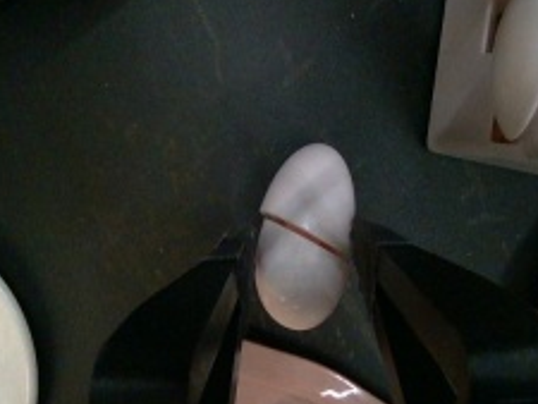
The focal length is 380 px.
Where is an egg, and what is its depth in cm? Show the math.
Location: (302, 268)
Endpoints: (260, 232), (349, 240)
Span in pixels = sqrt((349 - 260)**2 + (240 - 232)**2) = 89 px
Physical span ~ 3.4 cm
Distance = focal length * physical span / span in pixels = 380 * 3.4 / 89 = 14.5 cm
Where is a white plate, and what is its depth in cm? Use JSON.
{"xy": [8, 359], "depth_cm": 16.6}
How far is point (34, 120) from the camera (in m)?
0.167
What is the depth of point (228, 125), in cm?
17.6
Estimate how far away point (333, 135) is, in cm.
18.1
